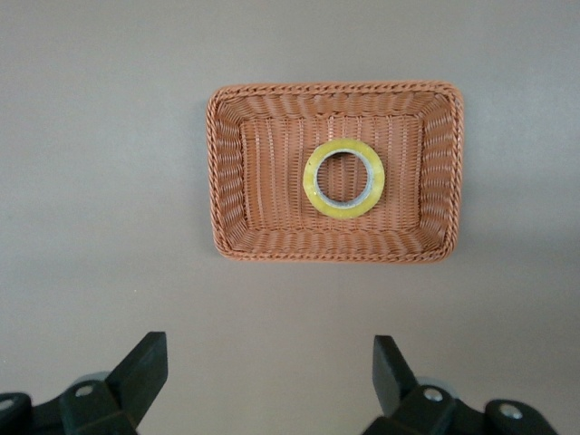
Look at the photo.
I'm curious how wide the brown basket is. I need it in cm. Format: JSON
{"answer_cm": 24.5}
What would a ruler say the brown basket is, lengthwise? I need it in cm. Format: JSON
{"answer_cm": 34.4}
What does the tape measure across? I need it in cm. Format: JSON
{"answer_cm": 11.3}
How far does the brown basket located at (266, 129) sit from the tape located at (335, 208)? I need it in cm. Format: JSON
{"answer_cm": 16.2}
